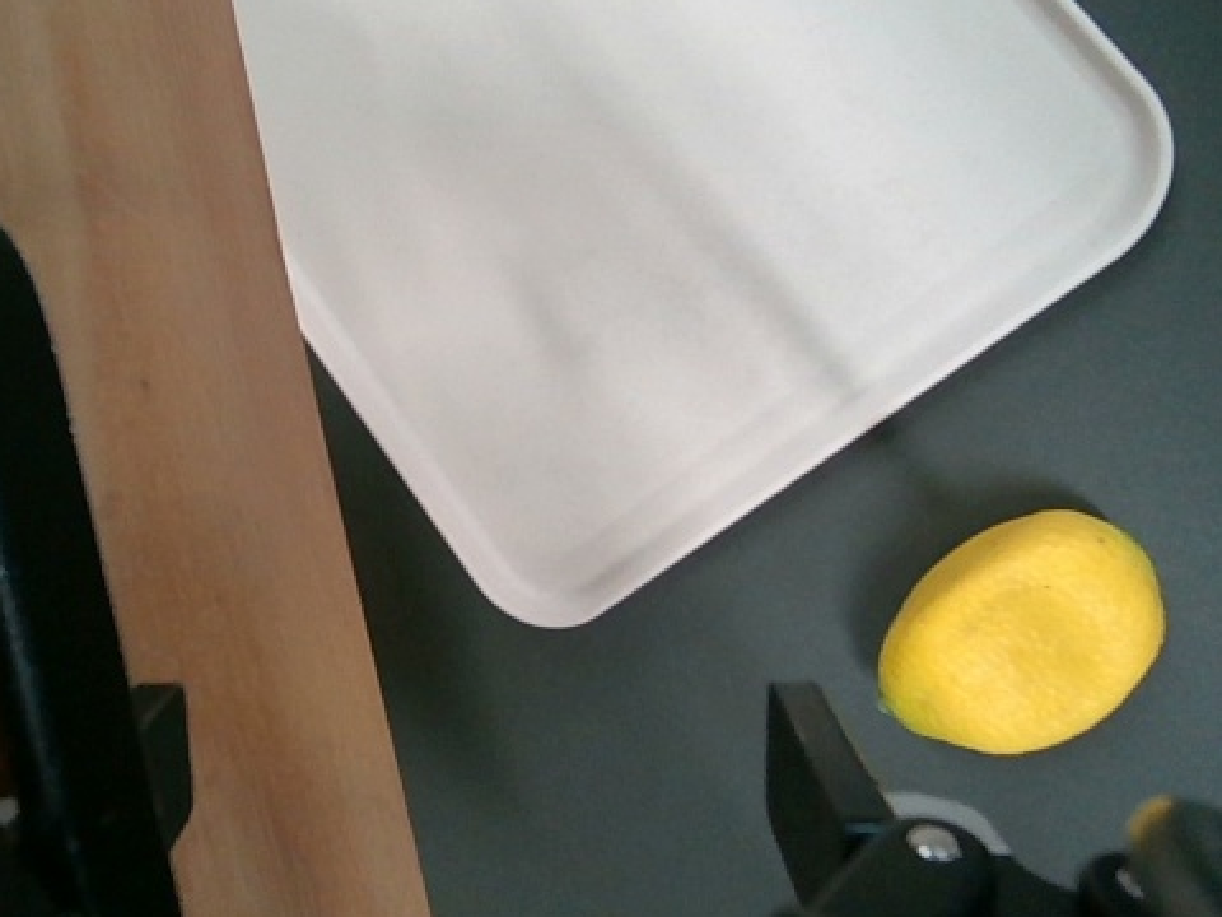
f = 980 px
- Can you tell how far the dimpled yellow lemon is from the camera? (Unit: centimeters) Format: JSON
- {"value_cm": 27.0}
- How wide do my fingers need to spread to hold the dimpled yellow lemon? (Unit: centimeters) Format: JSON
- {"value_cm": 8.1}
